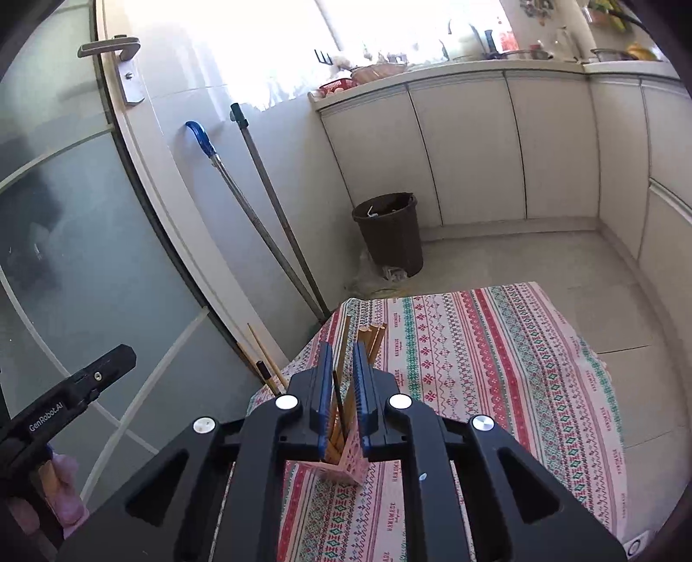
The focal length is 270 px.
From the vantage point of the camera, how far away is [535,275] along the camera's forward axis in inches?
31.94

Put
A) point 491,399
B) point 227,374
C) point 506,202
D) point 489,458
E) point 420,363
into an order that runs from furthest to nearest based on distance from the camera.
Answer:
point 506,202 → point 227,374 → point 420,363 → point 491,399 → point 489,458

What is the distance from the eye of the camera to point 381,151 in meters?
1.023

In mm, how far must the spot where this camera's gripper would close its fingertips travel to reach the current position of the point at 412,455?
75

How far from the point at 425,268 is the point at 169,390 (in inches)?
39.32

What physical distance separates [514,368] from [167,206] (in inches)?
23.42

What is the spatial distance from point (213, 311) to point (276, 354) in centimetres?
19.3

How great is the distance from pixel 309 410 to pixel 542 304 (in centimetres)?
50.5

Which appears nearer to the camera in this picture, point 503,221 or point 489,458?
point 489,458

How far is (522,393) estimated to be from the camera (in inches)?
11.57

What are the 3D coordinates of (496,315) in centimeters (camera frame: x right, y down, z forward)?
(28.2, 5.5, 42.5)

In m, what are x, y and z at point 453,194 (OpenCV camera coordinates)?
(0.485, -0.394, 1.030)

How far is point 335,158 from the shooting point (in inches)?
43.95

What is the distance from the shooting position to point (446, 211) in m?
1.093

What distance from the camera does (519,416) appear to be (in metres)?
0.273

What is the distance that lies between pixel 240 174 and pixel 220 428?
0.703 m

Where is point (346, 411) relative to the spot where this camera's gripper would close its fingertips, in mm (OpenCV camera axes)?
(4, 97, 133)

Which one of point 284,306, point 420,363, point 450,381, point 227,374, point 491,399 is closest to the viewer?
point 491,399

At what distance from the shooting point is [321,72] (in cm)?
104.5

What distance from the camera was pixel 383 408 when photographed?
7.9 centimetres

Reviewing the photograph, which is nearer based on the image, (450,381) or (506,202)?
(450,381)

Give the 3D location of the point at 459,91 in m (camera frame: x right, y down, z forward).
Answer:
(0.453, -0.741, 0.743)

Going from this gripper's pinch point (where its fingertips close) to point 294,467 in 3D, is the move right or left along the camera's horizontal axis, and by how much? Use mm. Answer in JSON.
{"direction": "left", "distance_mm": 72}

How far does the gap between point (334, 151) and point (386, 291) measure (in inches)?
26.19

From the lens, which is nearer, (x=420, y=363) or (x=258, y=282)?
(x=420, y=363)

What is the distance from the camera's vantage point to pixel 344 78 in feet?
3.117

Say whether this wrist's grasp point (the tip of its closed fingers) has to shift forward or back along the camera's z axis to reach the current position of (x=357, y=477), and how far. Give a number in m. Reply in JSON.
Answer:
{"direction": "forward", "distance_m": 0.135}
